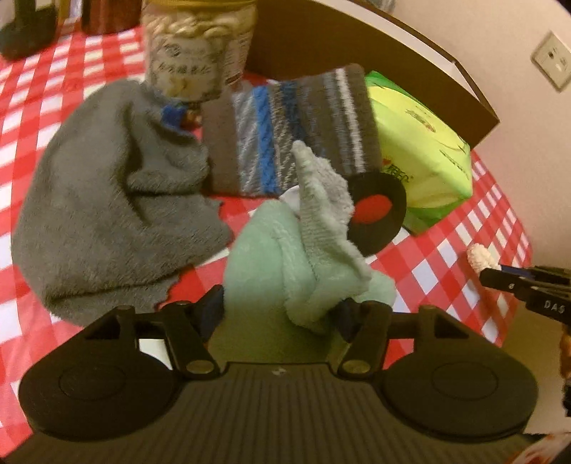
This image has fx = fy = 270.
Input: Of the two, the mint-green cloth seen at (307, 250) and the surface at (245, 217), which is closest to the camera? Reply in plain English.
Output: The mint-green cloth seen at (307, 250) is closest.
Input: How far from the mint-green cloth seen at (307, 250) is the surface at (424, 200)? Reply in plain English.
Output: My estimate is 0.138 meters.
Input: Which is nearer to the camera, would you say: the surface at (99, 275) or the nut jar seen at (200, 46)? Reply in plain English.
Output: Should be the surface at (99, 275).
